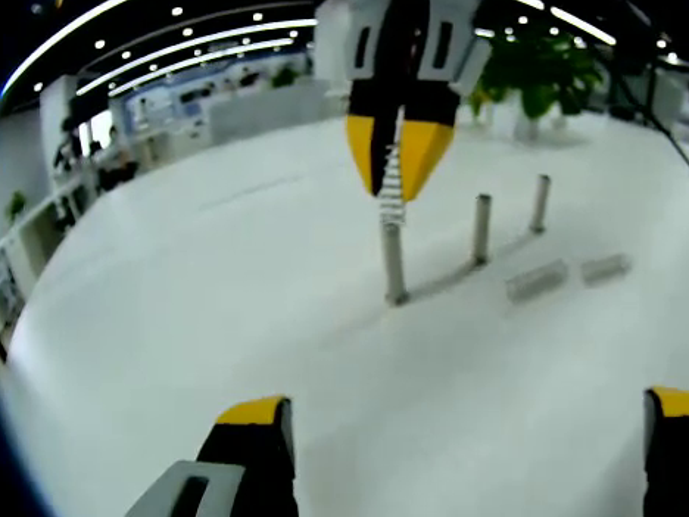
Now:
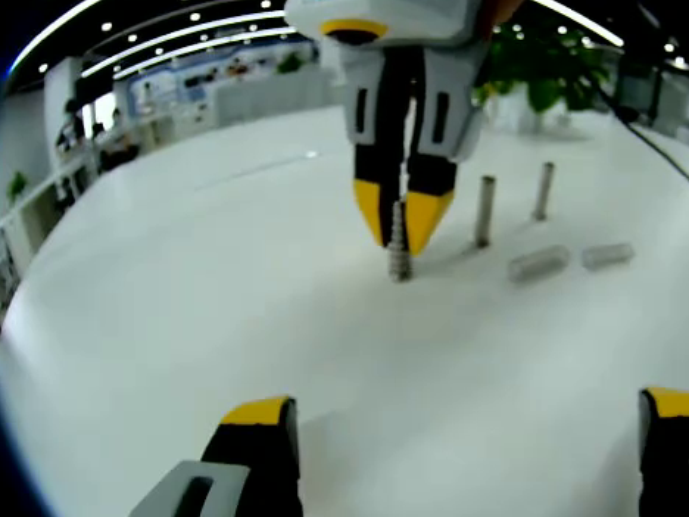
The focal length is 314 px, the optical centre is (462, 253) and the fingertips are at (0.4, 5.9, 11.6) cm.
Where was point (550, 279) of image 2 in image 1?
[548, 294]
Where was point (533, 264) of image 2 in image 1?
[531, 280]
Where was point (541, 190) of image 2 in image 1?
[537, 203]
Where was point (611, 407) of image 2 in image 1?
[612, 418]
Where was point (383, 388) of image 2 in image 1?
[384, 408]
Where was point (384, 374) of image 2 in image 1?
[385, 396]
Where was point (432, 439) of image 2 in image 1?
[433, 455]
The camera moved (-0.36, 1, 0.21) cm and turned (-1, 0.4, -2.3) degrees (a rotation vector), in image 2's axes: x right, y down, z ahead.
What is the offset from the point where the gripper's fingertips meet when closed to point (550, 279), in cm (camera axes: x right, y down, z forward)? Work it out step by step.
Same point in image 1: (548, 294)
Lens distortion: too large to triangulate
Depth by eye ≈ 22.8 cm
Right of the camera ≈ 6.6 cm
Down from the camera ≈ 1.9 cm
From the fingertips = (right, down, depth) - fingertips = (6.6, 1.9, 22.8) - (0.4, 5.9, 11.6) = (6.2, -4.0, 11.2) cm
Would closing now pinch that exact spot? no
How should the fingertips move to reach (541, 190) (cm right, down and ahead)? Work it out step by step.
Same point in image 1: (537, 203)
Lens distortion: too large to triangulate
Depth by eye ≈ 29.7 cm
Right of the camera ≈ 7.7 cm
Down from the camera ≈ -6.2 cm
From the fingertips = (right, down, depth) - fingertips = (7.7, -6.2, 29.7) - (0.4, 5.9, 11.6) = (7.3, -12.1, 18.1) cm
Would closing now pinch that exact spot? no
